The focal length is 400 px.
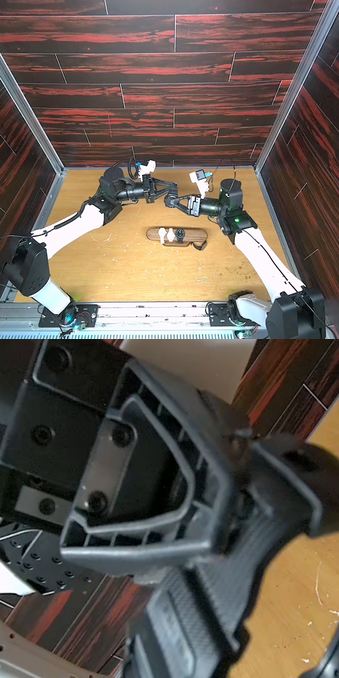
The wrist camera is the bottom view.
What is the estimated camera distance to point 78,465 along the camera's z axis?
136 mm

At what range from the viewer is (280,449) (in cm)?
7.7

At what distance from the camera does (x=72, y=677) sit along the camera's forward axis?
0.481 meters

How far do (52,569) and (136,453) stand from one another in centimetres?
17.4

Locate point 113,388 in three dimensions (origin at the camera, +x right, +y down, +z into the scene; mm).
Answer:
(-18, -36, 131)

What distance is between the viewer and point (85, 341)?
128mm

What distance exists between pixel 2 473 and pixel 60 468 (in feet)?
0.061

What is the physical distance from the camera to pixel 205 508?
3.20 inches

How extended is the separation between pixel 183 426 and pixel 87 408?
0.159ft

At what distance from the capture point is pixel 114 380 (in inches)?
5.13

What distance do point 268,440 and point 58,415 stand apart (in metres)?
0.076

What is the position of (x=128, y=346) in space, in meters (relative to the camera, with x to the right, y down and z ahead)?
(-0.014, -0.054, 0.142)

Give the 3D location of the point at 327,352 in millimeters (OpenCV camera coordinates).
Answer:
(321, -295, 772)

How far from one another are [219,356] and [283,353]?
2.259ft

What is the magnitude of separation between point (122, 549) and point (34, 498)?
5.2 cm

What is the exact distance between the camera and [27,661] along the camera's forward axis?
1.487ft

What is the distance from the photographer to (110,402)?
129 millimetres

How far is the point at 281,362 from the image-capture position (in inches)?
30.04
